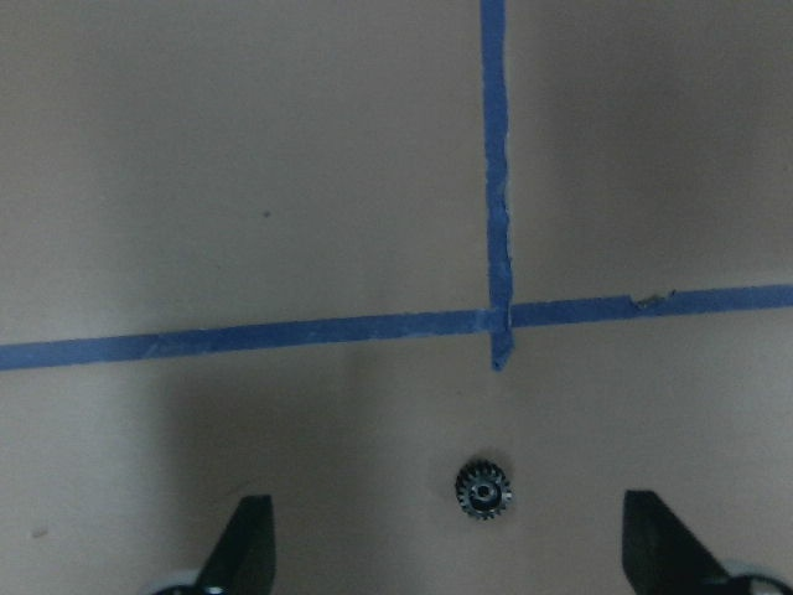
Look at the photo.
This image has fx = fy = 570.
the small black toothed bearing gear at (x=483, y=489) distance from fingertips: 3.3 in.
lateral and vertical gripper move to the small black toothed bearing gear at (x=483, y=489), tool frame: Right by 0.9 in, down by 1.2 in.
